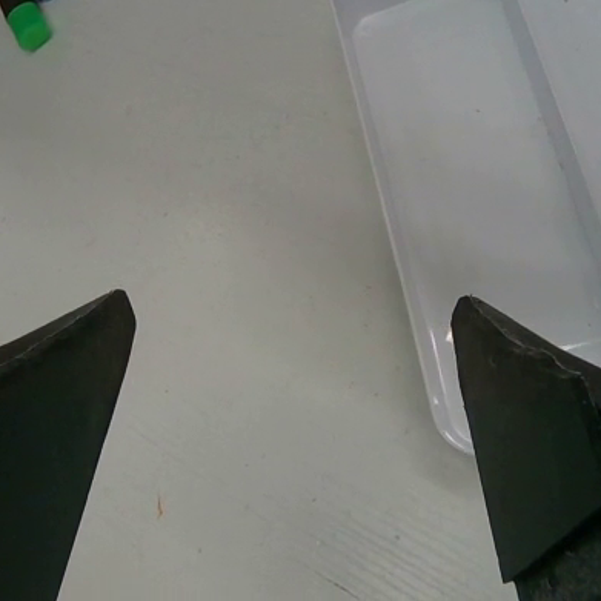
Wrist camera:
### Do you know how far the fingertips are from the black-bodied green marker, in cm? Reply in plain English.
I'd put it at 41.9 cm.

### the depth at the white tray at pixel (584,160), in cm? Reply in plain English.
It's 31.3 cm away.

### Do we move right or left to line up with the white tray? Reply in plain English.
It's right for the white tray.

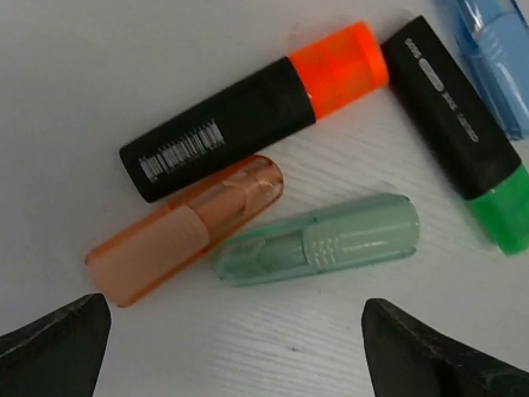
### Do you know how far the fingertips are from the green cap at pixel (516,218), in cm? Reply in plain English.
I'd put it at 12.7 cm.

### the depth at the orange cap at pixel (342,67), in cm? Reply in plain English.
It's 17.2 cm away.

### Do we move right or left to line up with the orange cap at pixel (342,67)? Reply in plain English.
It's right for the orange cap at pixel (342,67).

